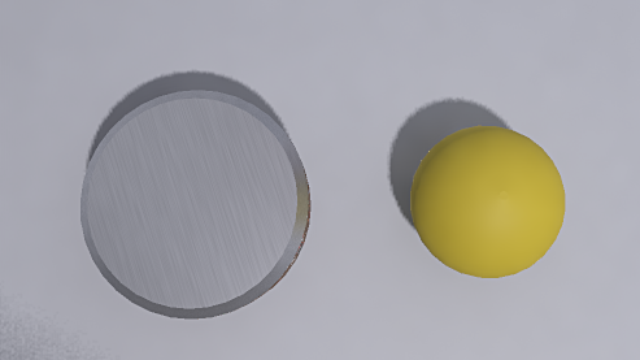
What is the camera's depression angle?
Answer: approximately 84 deg
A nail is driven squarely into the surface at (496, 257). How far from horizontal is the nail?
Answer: approximately 42 deg
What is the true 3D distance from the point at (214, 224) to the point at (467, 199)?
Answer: approximately 9.1 cm
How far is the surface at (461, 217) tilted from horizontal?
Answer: approximately 35 deg
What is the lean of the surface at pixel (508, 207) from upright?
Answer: approximately 81 deg
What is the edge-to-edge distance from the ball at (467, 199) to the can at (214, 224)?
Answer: approximately 3.8 cm
